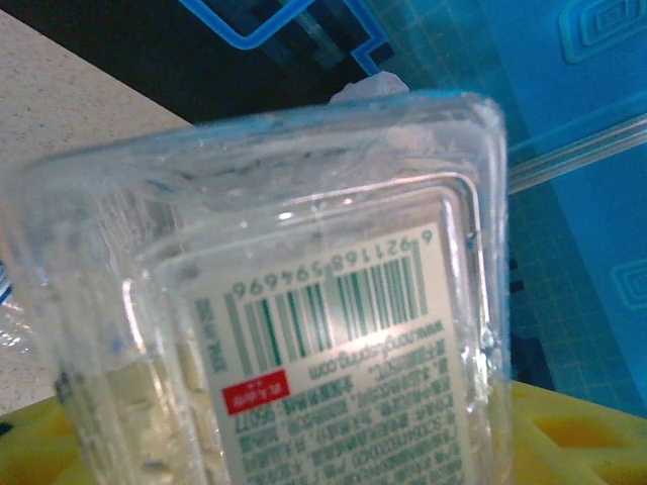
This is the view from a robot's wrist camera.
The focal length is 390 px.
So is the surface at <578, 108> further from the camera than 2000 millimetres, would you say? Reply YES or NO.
NO.
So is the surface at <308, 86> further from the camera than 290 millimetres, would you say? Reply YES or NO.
YES.
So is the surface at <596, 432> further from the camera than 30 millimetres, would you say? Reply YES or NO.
YES.
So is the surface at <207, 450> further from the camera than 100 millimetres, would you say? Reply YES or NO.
NO.
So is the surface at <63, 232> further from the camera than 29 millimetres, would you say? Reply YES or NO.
YES.
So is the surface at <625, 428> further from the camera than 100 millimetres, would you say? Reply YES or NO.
NO.
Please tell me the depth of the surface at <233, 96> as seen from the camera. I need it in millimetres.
545 millimetres.
